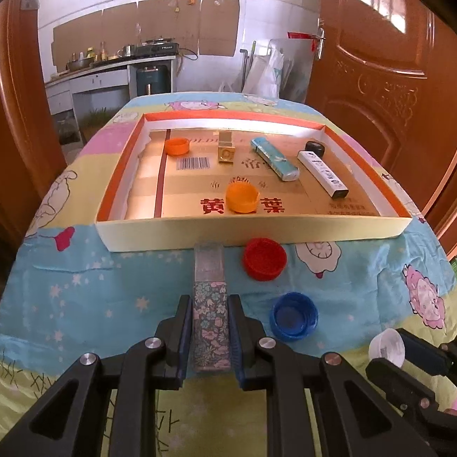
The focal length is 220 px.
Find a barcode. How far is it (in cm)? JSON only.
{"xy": [194, 163], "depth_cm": 22.4}
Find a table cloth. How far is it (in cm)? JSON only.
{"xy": [72, 281], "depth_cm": 13.3}
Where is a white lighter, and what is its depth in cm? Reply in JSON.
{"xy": [322, 174], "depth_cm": 21.2}
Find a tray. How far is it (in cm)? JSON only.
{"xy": [248, 232], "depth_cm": 14.9}
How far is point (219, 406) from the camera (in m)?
0.095
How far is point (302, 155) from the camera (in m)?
0.235
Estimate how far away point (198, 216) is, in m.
0.133
